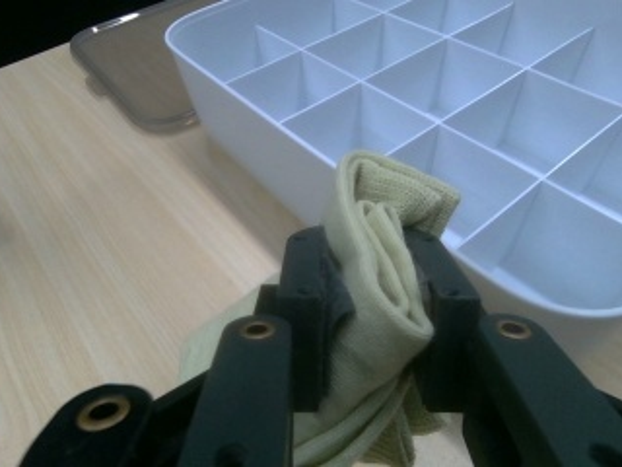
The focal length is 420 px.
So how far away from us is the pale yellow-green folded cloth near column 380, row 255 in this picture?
The camera is 0.086 metres from the pale yellow-green folded cloth near column 380, row 255.
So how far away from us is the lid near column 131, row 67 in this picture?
The camera is 0.402 metres from the lid near column 131, row 67.
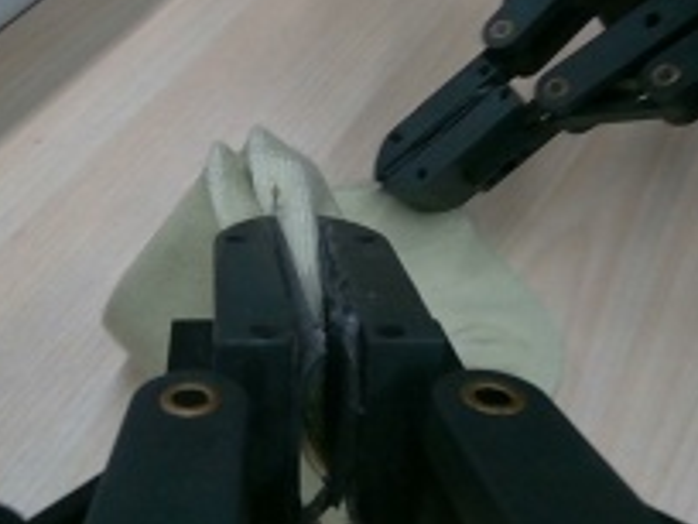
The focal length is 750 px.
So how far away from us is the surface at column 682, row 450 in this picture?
The camera is 0.206 metres from the surface at column 682, row 450.
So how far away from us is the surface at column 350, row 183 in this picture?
The camera is 0.219 metres from the surface at column 350, row 183.
